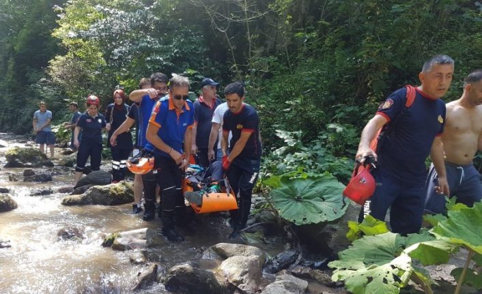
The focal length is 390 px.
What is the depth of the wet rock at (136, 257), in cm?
444.5
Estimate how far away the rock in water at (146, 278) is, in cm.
402.3
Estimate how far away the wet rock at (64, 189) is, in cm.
800.8
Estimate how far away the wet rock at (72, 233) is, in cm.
511.3
